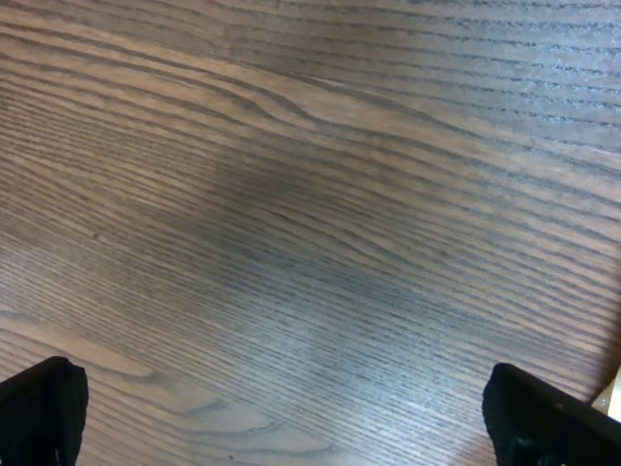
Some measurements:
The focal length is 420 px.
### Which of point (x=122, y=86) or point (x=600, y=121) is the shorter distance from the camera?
point (x=600, y=121)

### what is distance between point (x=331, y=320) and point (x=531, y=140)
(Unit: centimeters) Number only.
10.7

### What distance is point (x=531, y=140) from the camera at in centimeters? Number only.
15.5

